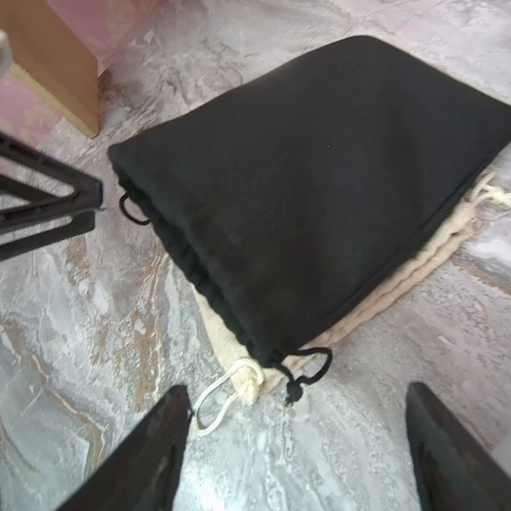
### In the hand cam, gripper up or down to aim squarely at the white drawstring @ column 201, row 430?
I'd say down.

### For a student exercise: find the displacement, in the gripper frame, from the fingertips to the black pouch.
It's 0 cm to the right, 1 cm up and 14 cm forward.

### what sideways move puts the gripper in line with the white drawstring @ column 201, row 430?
It's 6 cm to the left.

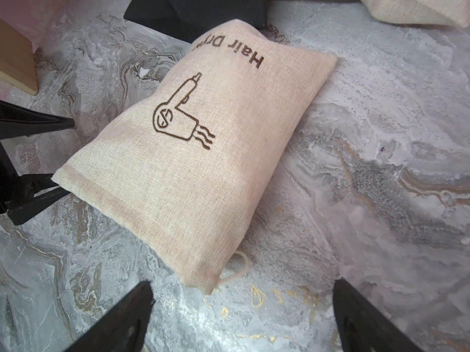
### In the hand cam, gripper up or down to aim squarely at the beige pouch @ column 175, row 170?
I'd say up.

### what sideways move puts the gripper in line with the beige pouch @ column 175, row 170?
It's 5 cm to the left.

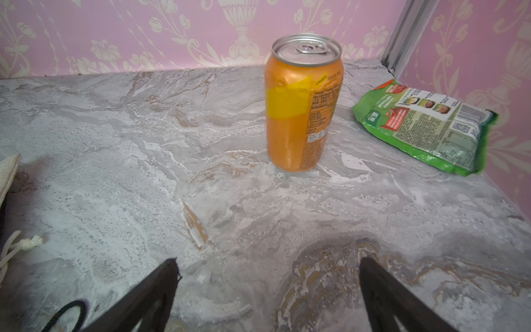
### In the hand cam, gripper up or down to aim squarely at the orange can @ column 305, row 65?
I'd say up.

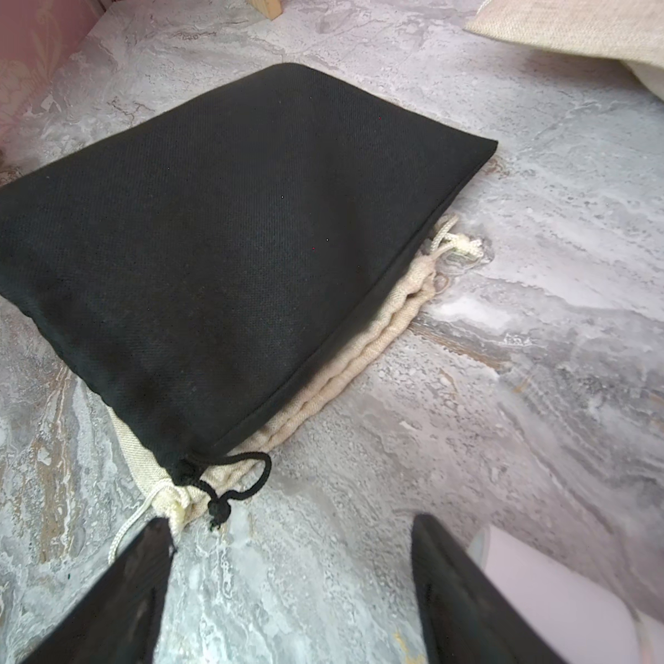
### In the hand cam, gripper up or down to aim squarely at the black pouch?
I'd say up.

